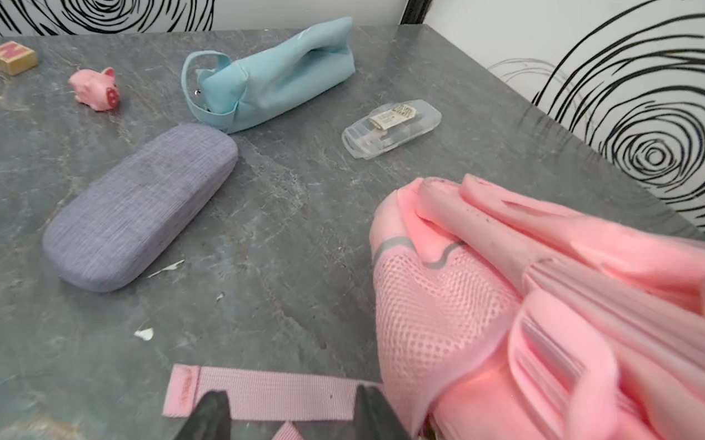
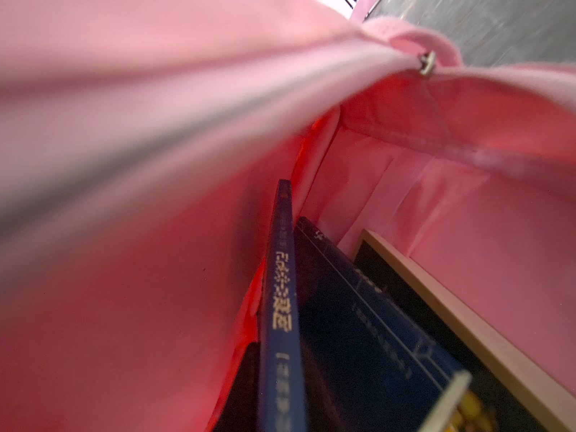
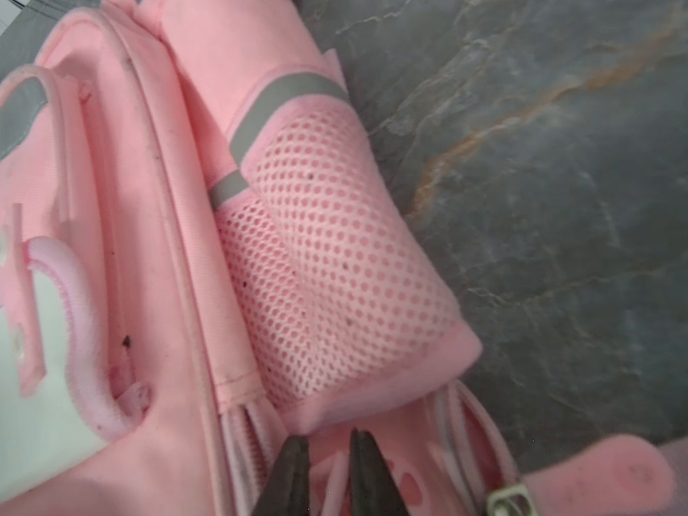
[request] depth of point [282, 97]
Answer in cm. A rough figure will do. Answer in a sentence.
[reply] Relative to the camera, point [282, 97] sits at a depth of 10 cm.
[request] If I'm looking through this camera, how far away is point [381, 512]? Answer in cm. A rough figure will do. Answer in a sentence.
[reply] The camera sees point [381, 512] at a depth of 6 cm.
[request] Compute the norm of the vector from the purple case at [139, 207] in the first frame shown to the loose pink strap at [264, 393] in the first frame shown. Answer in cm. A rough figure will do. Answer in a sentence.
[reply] The distance separating the purple case at [139, 207] in the first frame shown and the loose pink strap at [264, 393] in the first frame shown is roughly 13 cm.
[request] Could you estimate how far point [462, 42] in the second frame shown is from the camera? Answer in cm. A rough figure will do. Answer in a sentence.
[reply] Along the camera's viewing axis, point [462, 42] in the second frame shown is 20 cm out.
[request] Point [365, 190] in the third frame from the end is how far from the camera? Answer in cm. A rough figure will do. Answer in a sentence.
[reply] Point [365, 190] in the third frame from the end appears at a camera distance of 36 cm.
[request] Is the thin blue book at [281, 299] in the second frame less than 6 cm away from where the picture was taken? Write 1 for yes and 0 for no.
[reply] 0
